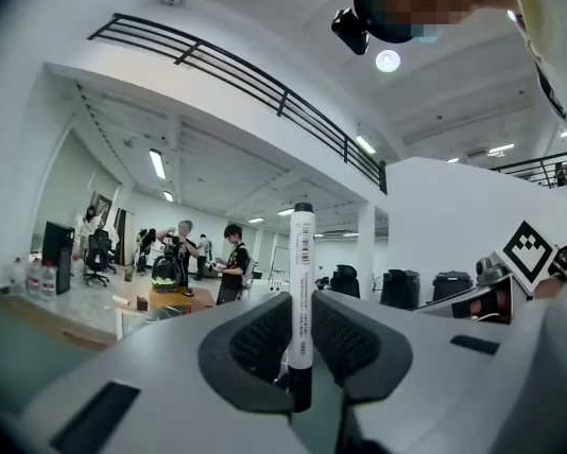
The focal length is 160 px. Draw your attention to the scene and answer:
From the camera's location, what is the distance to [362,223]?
3.087m

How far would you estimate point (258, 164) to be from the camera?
2.842 meters

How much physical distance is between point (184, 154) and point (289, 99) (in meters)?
2.241

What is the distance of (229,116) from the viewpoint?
5.174 ft

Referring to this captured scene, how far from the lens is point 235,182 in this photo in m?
3.806

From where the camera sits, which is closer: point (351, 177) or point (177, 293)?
point (177, 293)

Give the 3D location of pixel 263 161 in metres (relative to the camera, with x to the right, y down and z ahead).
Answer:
(-0.361, -1.146, 2.700)

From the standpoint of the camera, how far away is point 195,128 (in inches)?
80.15

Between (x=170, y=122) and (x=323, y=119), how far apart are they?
256.2 centimetres

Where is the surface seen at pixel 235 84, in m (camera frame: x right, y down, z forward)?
(-0.721, -1.943, 1.721)

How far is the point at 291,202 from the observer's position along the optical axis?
4.435m

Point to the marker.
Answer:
(302, 284)

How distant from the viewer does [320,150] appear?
7.607 ft

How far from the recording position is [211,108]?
4.793 ft

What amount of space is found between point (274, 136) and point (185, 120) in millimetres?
1346

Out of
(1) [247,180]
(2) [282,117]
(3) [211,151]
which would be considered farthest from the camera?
(1) [247,180]

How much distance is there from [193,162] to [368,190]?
377.2 cm

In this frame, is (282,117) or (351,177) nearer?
(282,117)
